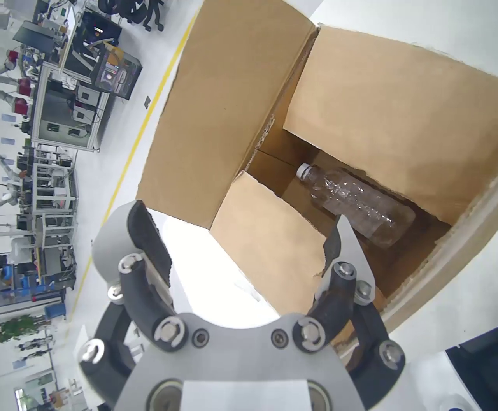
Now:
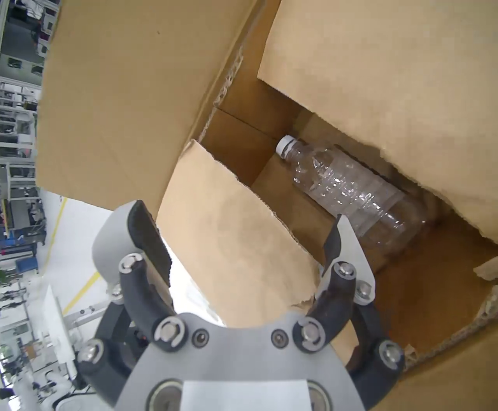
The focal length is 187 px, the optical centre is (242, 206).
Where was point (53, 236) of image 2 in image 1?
[82, 281]
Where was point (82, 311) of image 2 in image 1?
hidden
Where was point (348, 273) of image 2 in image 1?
on the gripper
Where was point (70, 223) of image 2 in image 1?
hidden
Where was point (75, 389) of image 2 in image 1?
out of view
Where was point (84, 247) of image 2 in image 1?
hidden
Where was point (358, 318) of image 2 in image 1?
on the gripper
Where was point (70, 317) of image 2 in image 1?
hidden
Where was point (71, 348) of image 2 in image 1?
hidden
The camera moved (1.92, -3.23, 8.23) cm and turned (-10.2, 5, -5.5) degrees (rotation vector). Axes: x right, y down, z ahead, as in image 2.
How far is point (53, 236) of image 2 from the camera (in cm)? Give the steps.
Same point in image 1: (82, 281)
Lens distortion: too large to triangulate
Depth ≈ 323.4 cm
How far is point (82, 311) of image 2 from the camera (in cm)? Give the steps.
Same point in image 1: hidden, so can't triangulate
Depth ≈ 137.6 cm
